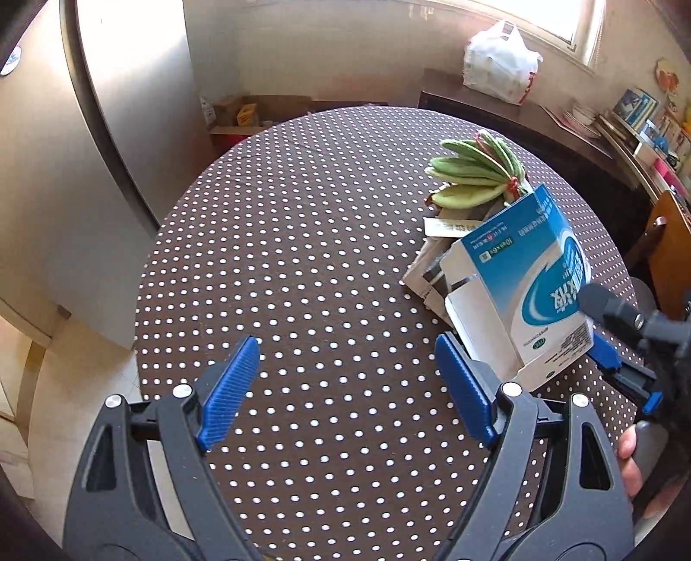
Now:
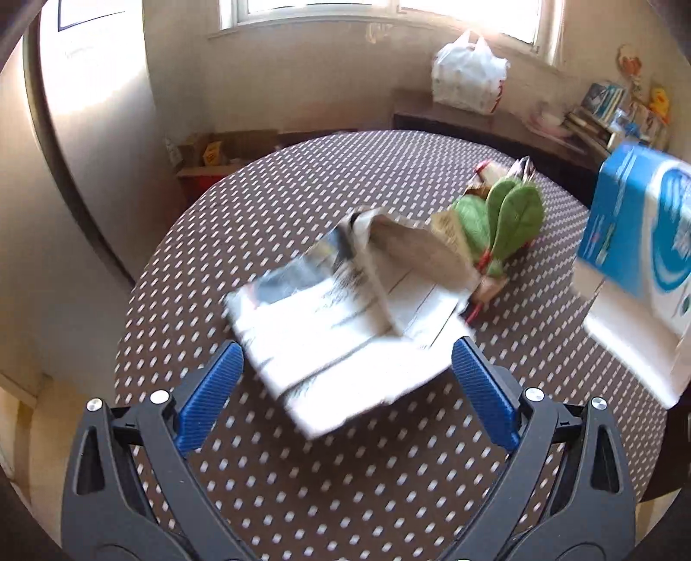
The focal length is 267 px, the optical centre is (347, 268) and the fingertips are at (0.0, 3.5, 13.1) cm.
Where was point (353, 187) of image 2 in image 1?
[373, 159]
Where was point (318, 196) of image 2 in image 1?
[337, 165]
